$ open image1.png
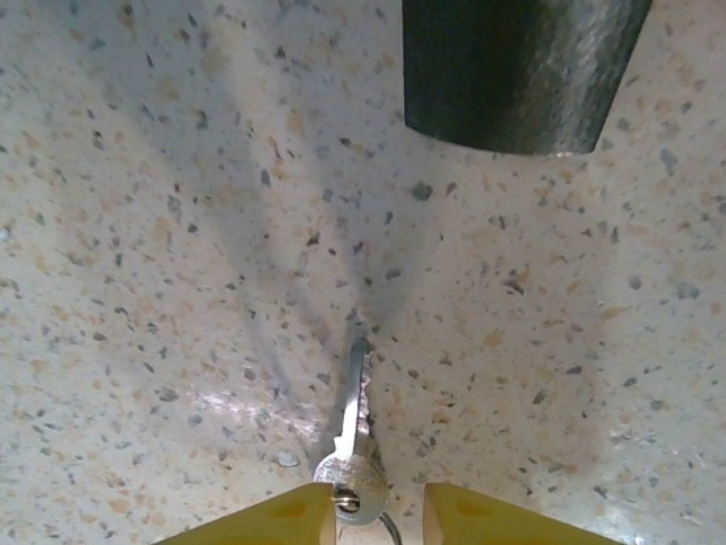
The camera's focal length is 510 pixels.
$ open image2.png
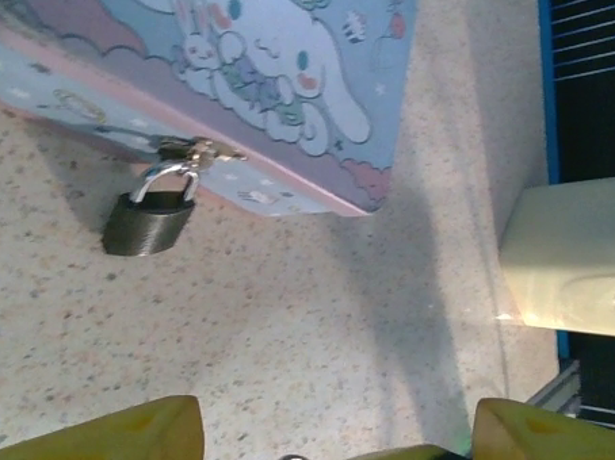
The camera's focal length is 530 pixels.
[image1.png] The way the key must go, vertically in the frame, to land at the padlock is up.
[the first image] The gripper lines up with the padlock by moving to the right.
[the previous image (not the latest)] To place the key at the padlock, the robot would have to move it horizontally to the right in the image.
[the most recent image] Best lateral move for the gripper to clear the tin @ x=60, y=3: right.
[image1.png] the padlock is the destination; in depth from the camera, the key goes closer
